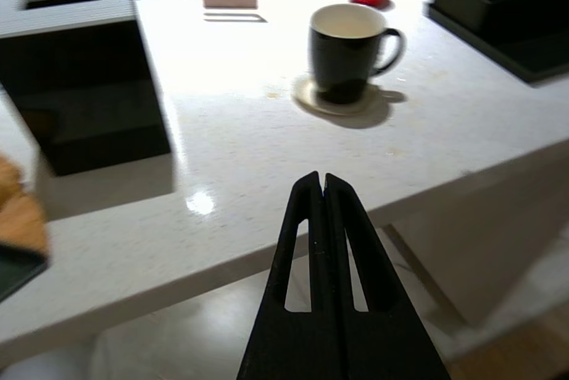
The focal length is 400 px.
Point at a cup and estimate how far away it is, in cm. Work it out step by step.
Location: (346, 54)
Edges: (316, 90), (366, 6)
Size in the image = √((366 - 316)² + (90 - 6)²) = 98 px
Physical size ≈ 11.7 cm
Distance = focal length · physical size / size in the image = 400 · 11.7 / 98 = 47.8 cm
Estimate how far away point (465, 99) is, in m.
0.53
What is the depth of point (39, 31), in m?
0.33
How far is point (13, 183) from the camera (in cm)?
37.3
